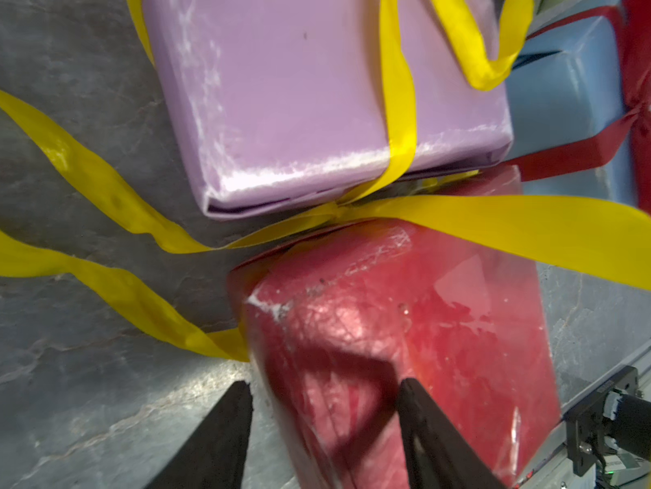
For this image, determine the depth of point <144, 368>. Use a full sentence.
The distance between the lens and point <144, 368> is 12.4 centimetres.
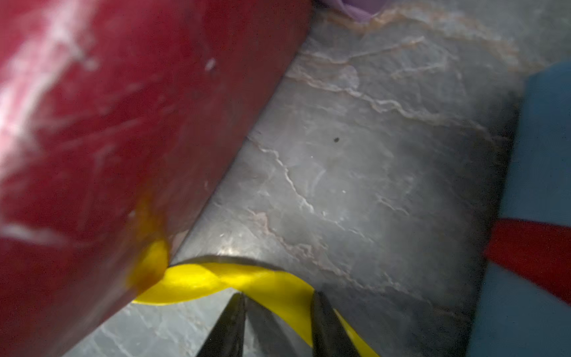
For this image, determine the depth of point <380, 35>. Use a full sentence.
The distance between the lens and point <380, 35> is 9.9 centimetres.
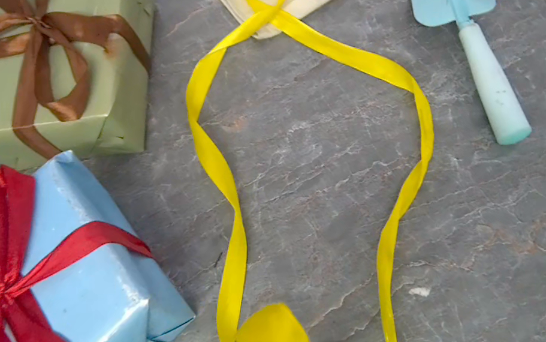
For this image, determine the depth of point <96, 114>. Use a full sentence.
The distance between the lens and point <96, 114> is 32.1 centimetres.
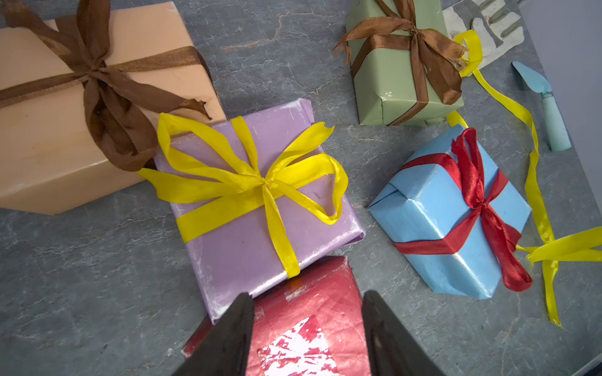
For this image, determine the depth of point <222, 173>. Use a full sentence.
The distance between the lens and point <222, 173> is 15.1 centimetres.
